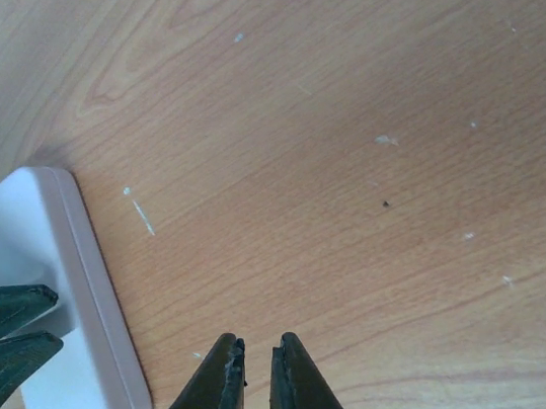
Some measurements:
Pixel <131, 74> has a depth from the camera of 21.8 centimeters.
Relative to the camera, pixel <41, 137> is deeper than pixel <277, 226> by 7.8 centimeters.
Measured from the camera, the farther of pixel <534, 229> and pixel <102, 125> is pixel <102, 125>.
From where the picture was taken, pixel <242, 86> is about 18.5 centimeters away.
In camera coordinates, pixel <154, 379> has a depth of 21.1 centimeters.
